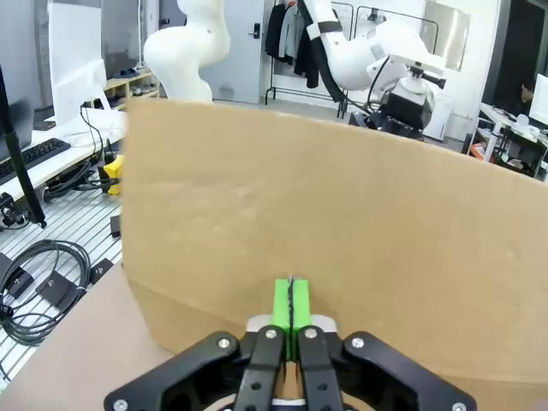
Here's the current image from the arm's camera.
What's the additional depth of point 315,108 compared with point 68,180? No need to be exact.
Answer: about 124 inches
Depth of point 68,239 from the viewer? No need to be exact.
Answer: about 23 inches
I'd like the distance from the camera to point 259,282. No need to be exact.
Answer: about 7 inches
Report the depth value at point 460,20. No need to be exact.
Answer: about 106 inches
how about point 281,12, is it farther than 200 inches from the camera
Yes or no?
Answer: no
What's the camera depth reading for point 217,153? No need to be exact.
Answer: about 6 inches
